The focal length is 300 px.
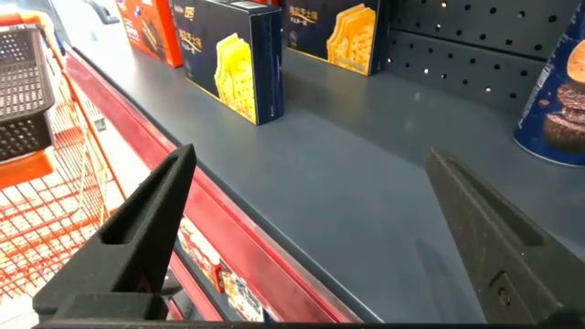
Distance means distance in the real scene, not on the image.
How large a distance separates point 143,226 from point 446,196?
9.7cm

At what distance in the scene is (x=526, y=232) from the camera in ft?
0.264

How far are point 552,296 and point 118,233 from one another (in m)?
0.103

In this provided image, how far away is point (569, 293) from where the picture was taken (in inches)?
2.53

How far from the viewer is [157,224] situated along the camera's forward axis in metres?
0.085

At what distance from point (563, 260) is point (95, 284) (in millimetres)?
107

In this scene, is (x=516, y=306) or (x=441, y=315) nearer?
(x=516, y=306)

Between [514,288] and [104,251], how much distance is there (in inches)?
3.93

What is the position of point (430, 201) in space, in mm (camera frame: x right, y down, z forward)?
(103, 28, 223)

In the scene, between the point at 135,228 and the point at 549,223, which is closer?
the point at 135,228

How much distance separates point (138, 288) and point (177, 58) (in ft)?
1.477

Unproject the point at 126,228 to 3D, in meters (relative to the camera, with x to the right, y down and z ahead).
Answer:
(-0.046, 0.018, 0.083)

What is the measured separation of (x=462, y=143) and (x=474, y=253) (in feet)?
0.744

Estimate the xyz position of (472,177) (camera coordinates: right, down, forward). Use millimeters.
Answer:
(59, 5, 99)

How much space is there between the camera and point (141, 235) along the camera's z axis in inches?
3.02

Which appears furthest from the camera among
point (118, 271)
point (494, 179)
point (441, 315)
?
point (494, 179)

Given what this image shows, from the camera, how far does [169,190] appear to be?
94mm

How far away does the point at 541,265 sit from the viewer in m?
0.069

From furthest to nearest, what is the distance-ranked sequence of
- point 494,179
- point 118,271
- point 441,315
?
point 494,179 > point 441,315 > point 118,271

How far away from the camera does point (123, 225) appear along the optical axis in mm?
82

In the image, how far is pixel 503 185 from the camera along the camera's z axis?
9.41 inches

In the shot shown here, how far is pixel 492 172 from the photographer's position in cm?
25.2

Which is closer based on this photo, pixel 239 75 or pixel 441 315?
pixel 441 315
